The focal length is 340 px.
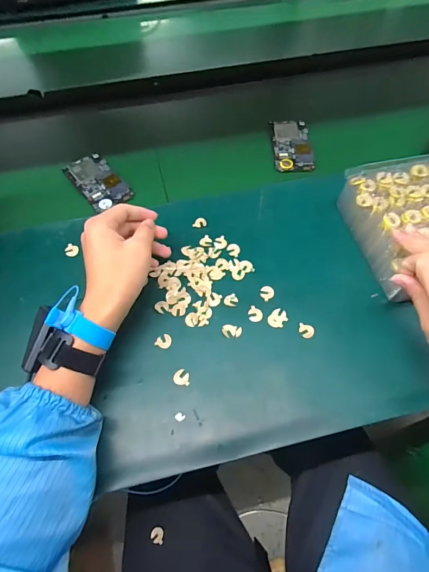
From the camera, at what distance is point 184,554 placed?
1.507ft

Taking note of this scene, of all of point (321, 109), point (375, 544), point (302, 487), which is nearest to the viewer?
point (375, 544)

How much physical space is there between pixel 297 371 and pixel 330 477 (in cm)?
25.1

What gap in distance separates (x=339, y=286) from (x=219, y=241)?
174 mm

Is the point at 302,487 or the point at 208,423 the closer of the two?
the point at 208,423

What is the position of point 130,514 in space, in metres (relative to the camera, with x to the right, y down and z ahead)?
(-0.130, 0.351, 0.525)

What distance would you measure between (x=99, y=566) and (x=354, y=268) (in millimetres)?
813

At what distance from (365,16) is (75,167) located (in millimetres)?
909

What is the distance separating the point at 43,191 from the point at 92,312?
43.8 centimetres

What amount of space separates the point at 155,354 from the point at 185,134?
0.739 meters

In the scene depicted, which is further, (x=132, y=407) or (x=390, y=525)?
(x=390, y=525)

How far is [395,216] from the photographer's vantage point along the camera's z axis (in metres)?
0.423

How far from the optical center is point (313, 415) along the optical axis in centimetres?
36.9

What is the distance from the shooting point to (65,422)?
31.2 centimetres

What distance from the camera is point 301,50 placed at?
994 millimetres

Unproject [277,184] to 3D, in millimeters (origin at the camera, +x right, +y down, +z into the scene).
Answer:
(100, -160, 540)

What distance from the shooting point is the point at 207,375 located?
1.311ft

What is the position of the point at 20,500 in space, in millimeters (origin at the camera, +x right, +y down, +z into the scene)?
(-163, 181, 288)

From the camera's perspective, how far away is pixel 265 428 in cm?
36.9

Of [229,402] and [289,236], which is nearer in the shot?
[229,402]

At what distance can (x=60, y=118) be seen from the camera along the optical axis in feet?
2.410

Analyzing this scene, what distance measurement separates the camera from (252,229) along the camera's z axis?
0.499m

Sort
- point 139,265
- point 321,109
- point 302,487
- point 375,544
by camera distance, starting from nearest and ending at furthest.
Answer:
point 139,265
point 375,544
point 302,487
point 321,109
